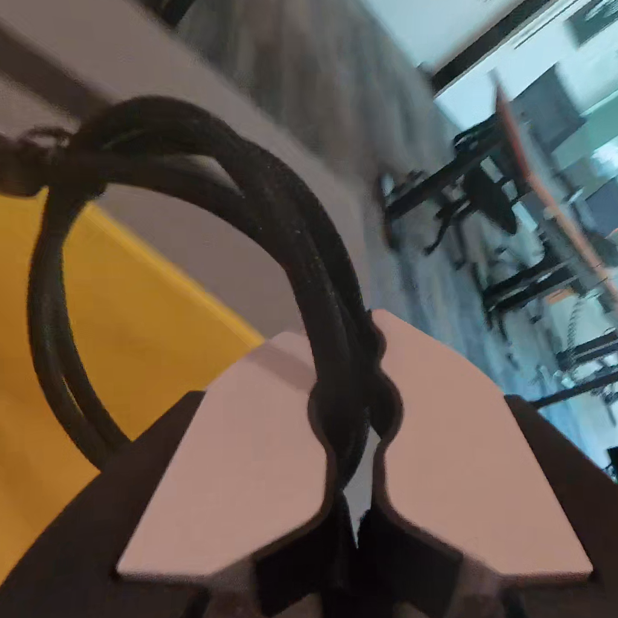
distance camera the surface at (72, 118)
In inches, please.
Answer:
Roughly 14.3 in from the viewpoint.
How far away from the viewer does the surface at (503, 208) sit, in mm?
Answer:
About 2678 mm from the camera.
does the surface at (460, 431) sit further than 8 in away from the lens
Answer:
no
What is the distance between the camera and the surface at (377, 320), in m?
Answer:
About 0.117 m from the camera.
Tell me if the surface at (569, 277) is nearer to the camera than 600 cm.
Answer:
yes
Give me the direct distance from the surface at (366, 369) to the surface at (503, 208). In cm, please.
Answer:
Best guess: 285.1 cm.
